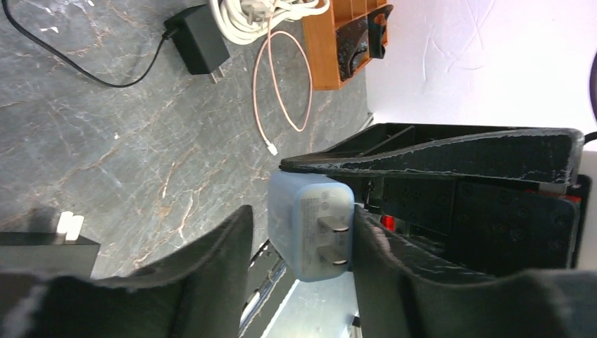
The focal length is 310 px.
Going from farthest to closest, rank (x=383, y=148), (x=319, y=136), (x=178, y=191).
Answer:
1. (x=319, y=136)
2. (x=178, y=191)
3. (x=383, y=148)

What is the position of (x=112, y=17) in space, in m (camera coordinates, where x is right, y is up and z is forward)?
(-0.136, 0.108, 0.213)

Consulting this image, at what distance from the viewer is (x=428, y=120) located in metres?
0.79

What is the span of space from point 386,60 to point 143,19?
2.102 feet

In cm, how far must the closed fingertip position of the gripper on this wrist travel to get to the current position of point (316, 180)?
2.7

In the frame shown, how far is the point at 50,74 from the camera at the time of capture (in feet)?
0.61

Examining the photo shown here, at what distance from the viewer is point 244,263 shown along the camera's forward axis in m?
0.12

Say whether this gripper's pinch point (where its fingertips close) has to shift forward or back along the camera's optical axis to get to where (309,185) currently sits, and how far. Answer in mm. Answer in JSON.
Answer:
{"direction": "back", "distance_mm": 29}

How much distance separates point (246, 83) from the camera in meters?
0.35

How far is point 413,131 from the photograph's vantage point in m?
0.18

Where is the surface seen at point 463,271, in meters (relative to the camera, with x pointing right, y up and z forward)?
(0.036, -0.023, 0.068)

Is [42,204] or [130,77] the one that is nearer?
[42,204]

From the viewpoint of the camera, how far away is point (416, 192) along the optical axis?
182 millimetres

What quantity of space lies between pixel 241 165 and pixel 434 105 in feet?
1.93

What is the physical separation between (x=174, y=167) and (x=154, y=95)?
0.06 meters

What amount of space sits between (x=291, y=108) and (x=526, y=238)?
1.169ft

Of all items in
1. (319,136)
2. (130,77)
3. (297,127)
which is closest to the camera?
(130,77)

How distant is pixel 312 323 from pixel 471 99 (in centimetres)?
61.7

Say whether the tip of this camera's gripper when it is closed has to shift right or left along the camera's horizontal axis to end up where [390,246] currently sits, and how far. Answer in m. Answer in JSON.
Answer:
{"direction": "right", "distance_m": 0.028}

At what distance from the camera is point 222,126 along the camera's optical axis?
0.33 meters

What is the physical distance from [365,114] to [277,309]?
0.53 metres

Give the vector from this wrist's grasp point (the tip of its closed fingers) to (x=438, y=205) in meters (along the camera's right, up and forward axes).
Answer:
(0.078, -0.001, 0.021)

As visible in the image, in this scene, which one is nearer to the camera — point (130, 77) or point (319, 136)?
point (130, 77)

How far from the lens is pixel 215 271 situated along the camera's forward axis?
0.08 meters

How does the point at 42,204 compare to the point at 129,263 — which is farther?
the point at 129,263

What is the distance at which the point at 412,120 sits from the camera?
0.81 metres

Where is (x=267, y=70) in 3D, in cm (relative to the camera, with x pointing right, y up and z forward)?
(-4.5, 12.7, 38.6)
